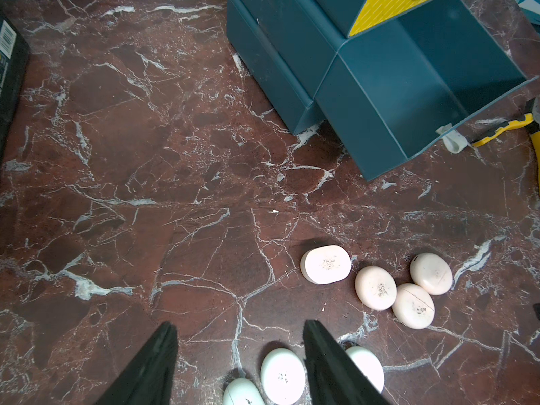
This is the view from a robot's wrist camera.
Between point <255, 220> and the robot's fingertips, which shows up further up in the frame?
Point <255, 220>
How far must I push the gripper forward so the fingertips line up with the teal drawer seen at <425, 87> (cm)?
Approx. 26.4 cm
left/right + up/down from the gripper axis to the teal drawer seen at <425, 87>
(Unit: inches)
Right by 9.5 in, up by 3.1 in
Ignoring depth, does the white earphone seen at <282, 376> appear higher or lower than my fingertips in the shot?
Lower
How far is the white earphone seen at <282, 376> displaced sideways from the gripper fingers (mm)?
Right by 47 mm
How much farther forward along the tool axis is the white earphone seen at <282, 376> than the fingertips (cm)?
Approx. 7.6 cm
